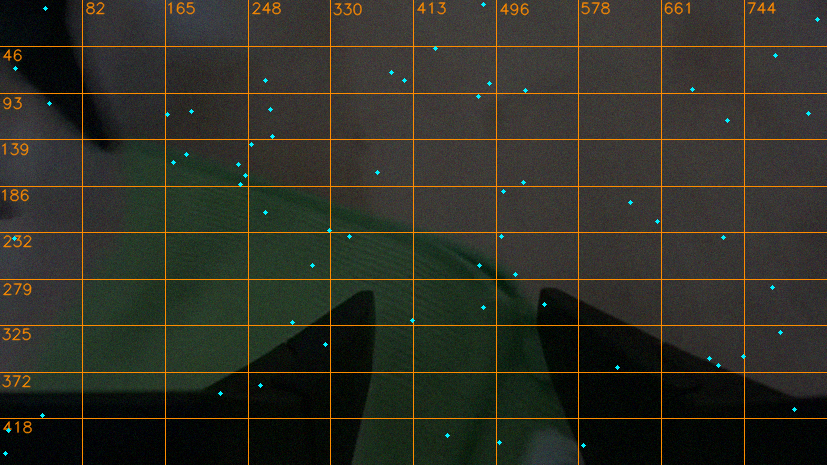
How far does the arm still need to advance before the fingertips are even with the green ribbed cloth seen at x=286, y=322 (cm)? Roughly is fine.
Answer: 3 centimeters.
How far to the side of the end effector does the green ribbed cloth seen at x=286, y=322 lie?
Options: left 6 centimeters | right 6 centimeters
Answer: left 6 centimeters
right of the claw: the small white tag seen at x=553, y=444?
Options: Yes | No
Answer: Yes
